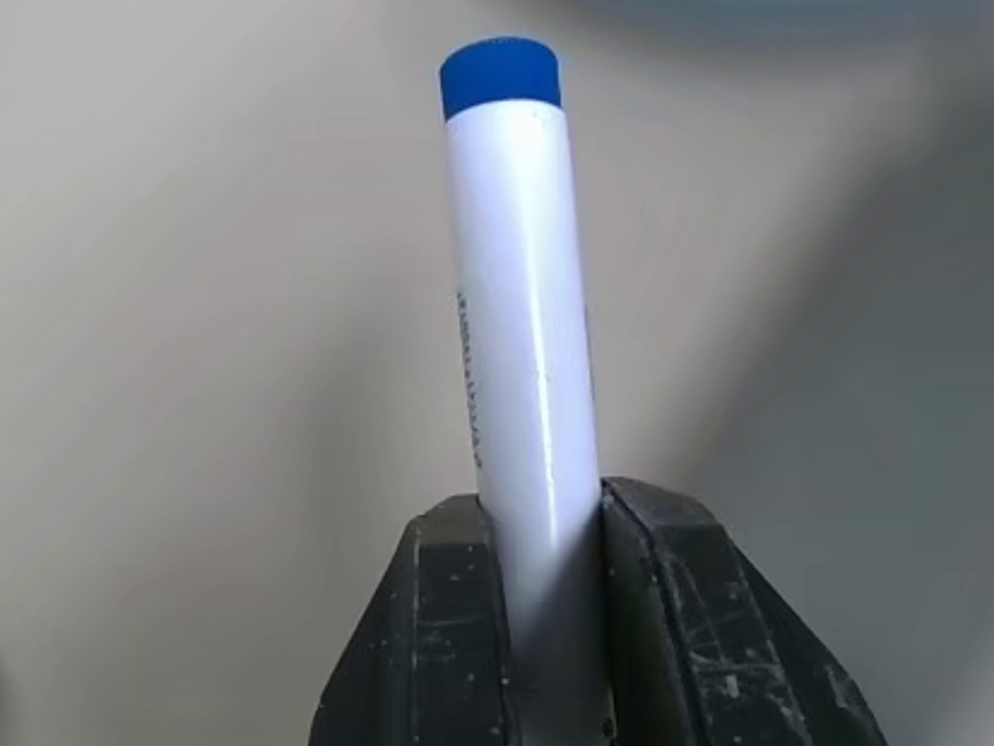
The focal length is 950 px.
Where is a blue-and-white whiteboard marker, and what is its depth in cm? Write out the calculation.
Location: (506, 131)
Edge pixels: (484, 509), (597, 498)
Apparent size = sqrt((597 - 484)^2 + (509 - 498)^2) = 114 px
Physical size: about 1.1 cm
Depth = focal length * physical size / apparent size = 950 * 1.1 / 114 = 9.2 cm
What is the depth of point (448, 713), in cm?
6.4
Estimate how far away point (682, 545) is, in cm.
8.0
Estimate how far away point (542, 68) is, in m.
0.098
